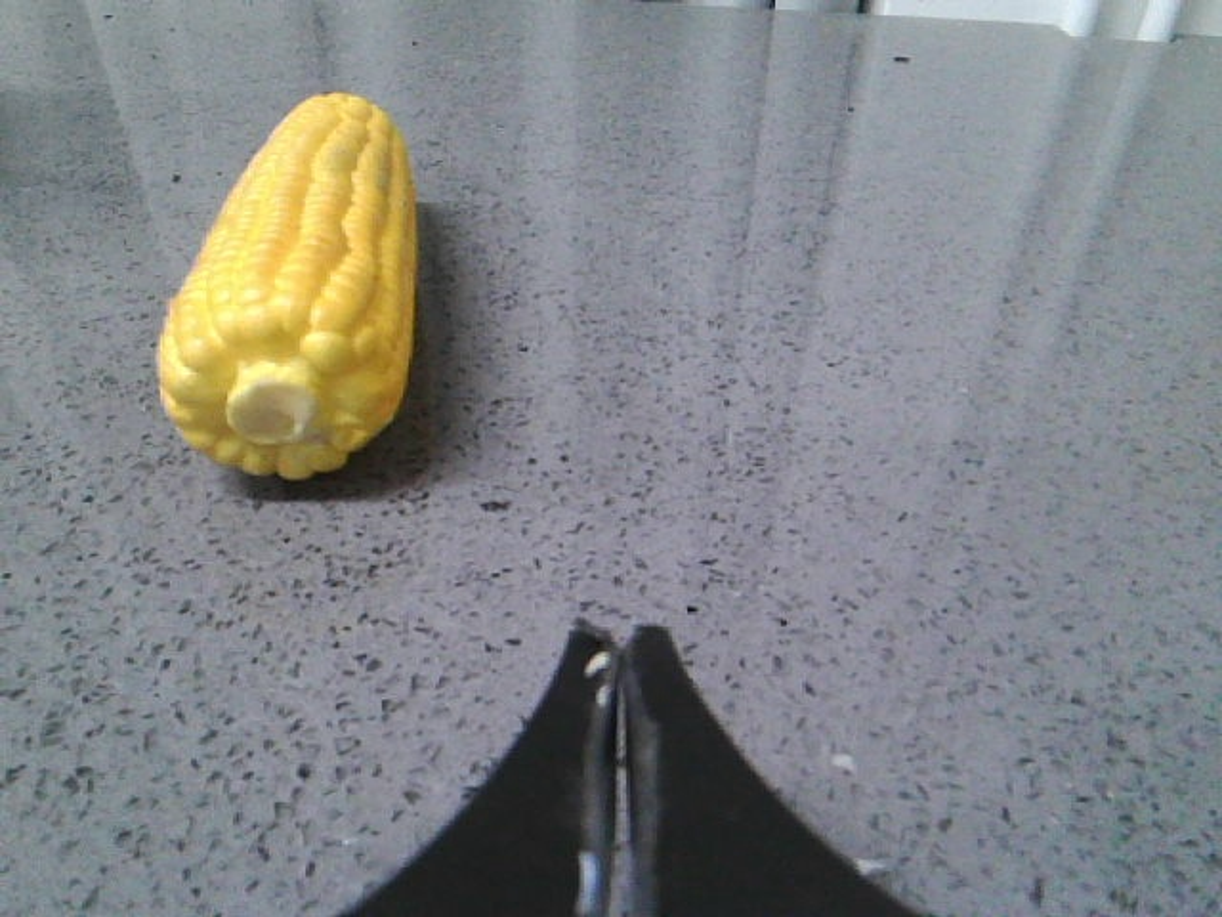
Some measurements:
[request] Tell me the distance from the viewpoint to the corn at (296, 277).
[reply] Approximately 7.4 in.
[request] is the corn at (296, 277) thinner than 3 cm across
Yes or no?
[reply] No.
